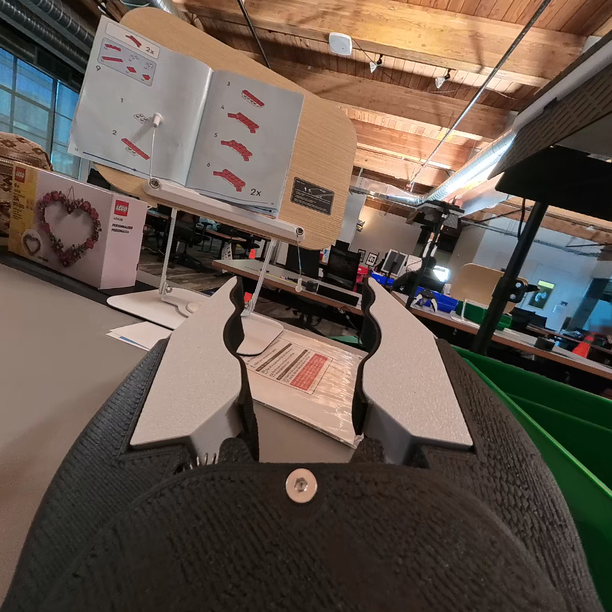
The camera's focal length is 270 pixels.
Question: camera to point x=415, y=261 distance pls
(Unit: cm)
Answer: 369.8

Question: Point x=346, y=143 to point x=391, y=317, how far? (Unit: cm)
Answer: 43.1

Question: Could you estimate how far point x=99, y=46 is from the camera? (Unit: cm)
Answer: 30.2

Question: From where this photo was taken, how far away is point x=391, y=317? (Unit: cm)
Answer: 10.1

